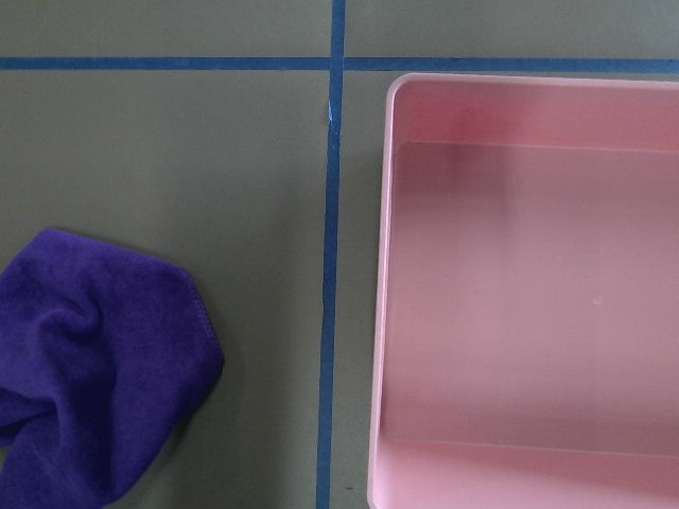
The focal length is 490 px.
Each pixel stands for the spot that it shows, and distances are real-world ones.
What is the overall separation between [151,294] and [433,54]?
0.917ft

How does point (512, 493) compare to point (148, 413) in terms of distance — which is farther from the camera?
point (148, 413)

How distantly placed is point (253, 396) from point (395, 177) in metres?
0.195

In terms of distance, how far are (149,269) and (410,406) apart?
0.219 m

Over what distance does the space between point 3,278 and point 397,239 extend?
30.1 centimetres

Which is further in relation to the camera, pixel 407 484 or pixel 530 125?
pixel 530 125

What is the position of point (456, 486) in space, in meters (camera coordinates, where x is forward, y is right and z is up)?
(0.312, 0.074, -0.148)

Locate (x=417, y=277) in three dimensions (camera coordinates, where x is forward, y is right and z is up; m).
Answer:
(0.362, 0.057, -0.018)

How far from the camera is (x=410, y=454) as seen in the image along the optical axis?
352 millimetres

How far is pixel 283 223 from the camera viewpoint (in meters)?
0.372

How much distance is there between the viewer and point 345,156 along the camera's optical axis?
0.371 meters

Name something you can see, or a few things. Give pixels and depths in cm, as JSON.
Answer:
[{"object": "pink bin", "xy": [382, 266], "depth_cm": 26.4}]

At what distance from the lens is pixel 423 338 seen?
36.0 centimetres

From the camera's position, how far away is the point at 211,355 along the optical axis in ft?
1.195

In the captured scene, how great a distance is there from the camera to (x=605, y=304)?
35.4cm

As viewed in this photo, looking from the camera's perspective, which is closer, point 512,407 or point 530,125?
point 530,125

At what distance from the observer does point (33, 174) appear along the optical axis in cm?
38.5

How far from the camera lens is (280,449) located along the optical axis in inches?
14.41
